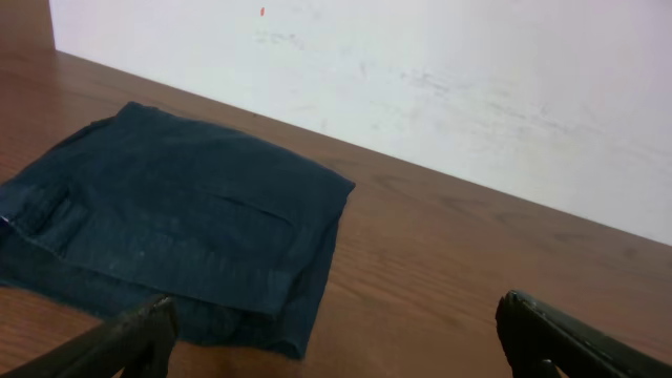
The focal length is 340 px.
How far ahead, along the approach direction, is the garment @ (164, 205) from the gripper fingers?
(1) 27 centimeters (2) 41 centimeters (3) 18 centimeters
(3) 18 centimeters

In which direction and by how much should the end effector translate sideways to align with the garment @ (164, 205)?
(1) right: 14 centimeters (2) left: 14 centimeters
(2) left: 14 centimeters

